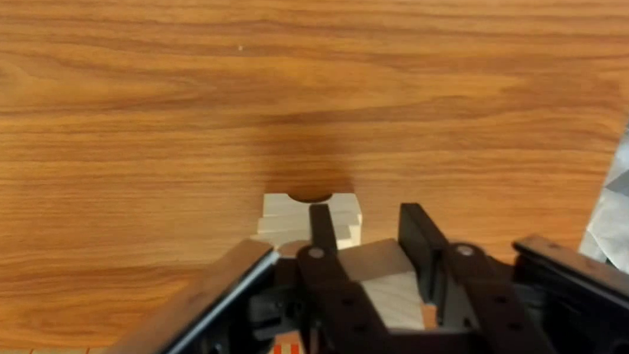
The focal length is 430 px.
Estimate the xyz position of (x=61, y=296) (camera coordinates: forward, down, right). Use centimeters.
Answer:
(32.1, 9.1, -19.2)

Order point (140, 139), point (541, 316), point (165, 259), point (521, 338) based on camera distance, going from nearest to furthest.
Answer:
1. point (521, 338)
2. point (541, 316)
3. point (140, 139)
4. point (165, 259)

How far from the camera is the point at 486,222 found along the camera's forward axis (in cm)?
30.4

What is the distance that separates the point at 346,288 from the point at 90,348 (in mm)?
327

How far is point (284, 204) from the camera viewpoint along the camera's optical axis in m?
0.277

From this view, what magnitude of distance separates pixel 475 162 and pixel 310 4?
0.466 feet

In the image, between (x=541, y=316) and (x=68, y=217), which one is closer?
(x=541, y=316)

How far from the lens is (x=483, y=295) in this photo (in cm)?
10.1

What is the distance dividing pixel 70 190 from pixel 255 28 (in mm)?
163

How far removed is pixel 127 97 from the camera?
10.05 inches

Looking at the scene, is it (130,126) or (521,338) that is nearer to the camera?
(521,338)

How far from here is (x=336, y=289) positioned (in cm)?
10.3

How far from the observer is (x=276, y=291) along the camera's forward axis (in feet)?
0.368

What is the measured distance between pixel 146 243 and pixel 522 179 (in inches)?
10.21

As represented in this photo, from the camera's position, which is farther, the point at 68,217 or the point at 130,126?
the point at 68,217

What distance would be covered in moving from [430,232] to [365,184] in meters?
0.146

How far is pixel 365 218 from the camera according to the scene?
0.980ft

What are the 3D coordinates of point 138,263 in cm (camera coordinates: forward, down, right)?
(30.9, 6.3, -12.8)

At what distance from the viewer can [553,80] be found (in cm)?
25.9

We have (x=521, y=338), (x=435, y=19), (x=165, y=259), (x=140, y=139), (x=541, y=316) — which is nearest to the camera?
(x=521, y=338)

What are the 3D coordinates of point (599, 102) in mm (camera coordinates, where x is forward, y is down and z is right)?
(267, -44, 169)

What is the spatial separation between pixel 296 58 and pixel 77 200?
17.5 cm

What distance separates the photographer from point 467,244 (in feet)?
0.444
